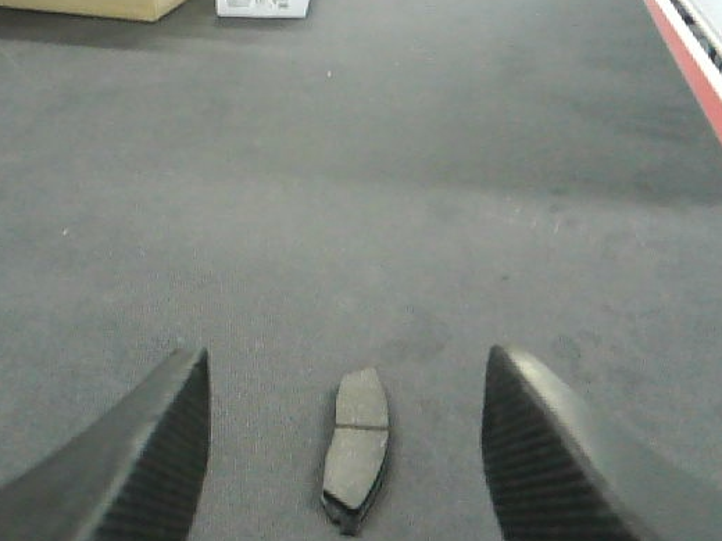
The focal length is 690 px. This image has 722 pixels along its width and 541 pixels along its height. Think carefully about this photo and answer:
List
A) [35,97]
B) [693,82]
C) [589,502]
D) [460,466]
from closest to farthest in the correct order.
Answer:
[589,502]
[460,466]
[35,97]
[693,82]

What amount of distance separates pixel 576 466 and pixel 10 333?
1.609ft

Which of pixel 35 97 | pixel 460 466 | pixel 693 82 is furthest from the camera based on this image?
pixel 693 82

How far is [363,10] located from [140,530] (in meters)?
1.087

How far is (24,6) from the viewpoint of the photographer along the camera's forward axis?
1037 mm

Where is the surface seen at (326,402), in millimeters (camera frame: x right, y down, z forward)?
(-22, 85, 448)

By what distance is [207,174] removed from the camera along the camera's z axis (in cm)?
66.8

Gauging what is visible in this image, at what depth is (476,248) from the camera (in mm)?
581

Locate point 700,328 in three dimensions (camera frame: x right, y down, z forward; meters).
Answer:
(0.245, 0.041, 0.510)

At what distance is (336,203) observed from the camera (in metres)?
0.632

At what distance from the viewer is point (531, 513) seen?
0.101 metres

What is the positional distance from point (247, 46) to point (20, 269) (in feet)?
1.705

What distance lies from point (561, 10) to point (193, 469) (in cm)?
113.2

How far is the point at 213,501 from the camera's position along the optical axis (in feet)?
1.284

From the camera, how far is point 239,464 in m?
0.411

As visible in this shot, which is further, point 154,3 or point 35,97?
point 154,3

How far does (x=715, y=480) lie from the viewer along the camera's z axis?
41.0cm

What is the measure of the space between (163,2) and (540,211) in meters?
0.697

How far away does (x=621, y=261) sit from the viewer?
0.571 m

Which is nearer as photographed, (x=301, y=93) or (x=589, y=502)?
(x=589, y=502)

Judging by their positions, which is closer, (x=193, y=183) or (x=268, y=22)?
(x=193, y=183)

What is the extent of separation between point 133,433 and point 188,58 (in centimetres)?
89.3

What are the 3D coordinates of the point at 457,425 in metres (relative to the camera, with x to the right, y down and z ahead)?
(0.060, 0.096, 0.436)
